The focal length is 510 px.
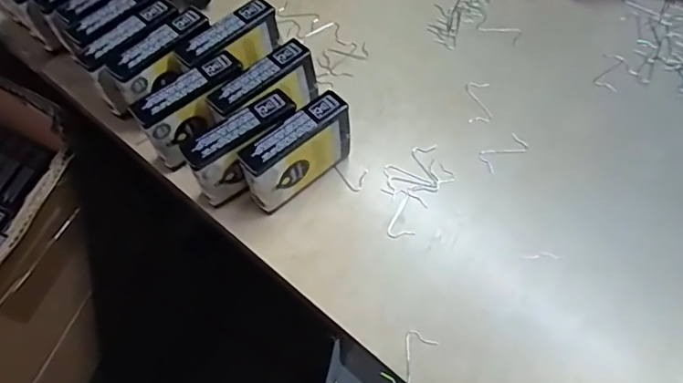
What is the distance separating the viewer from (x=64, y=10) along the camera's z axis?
0.350 metres

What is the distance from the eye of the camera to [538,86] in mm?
388

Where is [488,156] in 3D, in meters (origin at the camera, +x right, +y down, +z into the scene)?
(0.104, -0.025, 0.361)

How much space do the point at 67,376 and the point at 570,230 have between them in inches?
19.85

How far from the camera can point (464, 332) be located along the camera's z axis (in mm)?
306

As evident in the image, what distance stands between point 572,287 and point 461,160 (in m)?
0.109

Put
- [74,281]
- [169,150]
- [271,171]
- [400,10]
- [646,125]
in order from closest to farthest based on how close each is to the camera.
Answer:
[271,171], [169,150], [646,125], [400,10], [74,281]

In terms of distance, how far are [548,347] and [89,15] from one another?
36.2 cm

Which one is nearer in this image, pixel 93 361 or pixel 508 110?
pixel 508 110

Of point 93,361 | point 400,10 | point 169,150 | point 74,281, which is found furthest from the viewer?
point 93,361

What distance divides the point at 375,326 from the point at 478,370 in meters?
0.064

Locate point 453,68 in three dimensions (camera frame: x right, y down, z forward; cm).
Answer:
(8.6, -9.5, 39.6)

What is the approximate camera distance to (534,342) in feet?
0.997

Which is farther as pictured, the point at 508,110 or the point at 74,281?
the point at 74,281

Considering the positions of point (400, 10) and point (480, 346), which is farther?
point (400, 10)

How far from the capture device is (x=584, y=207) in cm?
34.4

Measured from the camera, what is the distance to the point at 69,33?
0.346m

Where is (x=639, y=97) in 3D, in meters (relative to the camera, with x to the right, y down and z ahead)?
(0.223, -0.071, 0.384)

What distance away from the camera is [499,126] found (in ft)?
1.217

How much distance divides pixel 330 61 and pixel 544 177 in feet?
0.588

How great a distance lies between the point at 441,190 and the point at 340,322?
0.371 ft

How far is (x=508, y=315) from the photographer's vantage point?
1.021 feet

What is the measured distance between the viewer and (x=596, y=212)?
1.121ft
